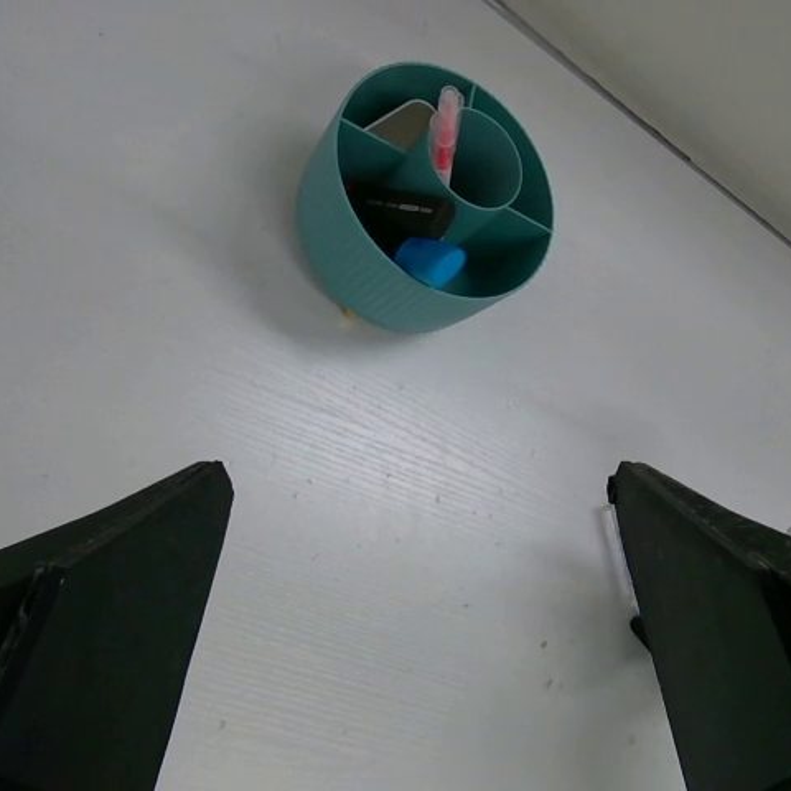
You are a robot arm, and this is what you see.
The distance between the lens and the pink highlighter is 0.33 metres.
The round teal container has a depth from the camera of 0.38 metres.
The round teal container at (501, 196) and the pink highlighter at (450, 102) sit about 0.07 metres from each other.
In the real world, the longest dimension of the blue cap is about 0.03 metres.
